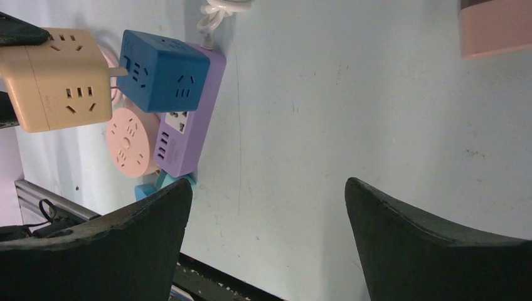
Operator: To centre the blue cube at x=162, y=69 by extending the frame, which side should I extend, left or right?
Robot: left
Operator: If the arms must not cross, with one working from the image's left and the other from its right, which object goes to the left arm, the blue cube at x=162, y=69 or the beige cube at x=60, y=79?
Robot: the beige cube
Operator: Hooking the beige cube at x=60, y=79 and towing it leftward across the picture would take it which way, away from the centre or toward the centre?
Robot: away from the centre
